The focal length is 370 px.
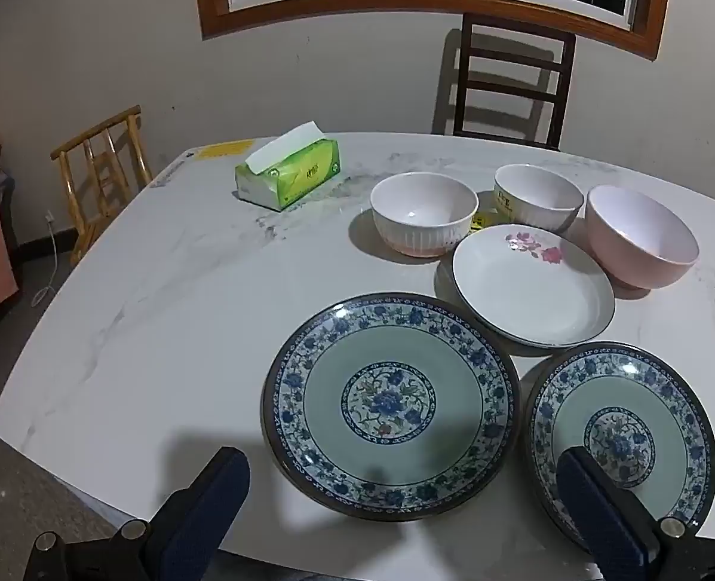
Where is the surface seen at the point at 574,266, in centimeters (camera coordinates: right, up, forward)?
(23.8, 3.3, 35.7)

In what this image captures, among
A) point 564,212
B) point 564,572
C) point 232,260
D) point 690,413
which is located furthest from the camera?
point 232,260

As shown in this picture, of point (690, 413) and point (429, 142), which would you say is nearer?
point (690, 413)

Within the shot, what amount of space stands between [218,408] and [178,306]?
6.05 inches

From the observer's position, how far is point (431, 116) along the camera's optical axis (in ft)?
3.779

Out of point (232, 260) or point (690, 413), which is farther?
point (232, 260)

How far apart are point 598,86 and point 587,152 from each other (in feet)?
0.892

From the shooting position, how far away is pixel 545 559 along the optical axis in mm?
176

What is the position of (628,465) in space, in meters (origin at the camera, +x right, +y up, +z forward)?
(0.212, -0.133, 0.206)

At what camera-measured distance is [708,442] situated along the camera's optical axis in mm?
187

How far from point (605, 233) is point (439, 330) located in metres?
0.203

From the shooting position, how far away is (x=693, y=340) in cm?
28.6

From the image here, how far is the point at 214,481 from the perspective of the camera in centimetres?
8.2

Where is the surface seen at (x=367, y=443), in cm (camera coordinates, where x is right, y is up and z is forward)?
(0.5, -11.1, 25.2)

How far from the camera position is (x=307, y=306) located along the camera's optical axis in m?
0.365

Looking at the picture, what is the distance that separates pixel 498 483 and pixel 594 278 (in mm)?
245

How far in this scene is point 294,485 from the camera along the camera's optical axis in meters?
0.238

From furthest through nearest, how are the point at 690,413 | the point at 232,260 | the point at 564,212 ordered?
the point at 232,260 → the point at 564,212 → the point at 690,413

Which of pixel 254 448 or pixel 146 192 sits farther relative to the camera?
pixel 146 192

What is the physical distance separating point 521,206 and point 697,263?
0.328 metres

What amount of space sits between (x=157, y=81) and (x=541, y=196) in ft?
4.616

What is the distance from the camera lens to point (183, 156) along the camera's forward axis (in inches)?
29.00

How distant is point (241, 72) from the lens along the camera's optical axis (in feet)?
3.578
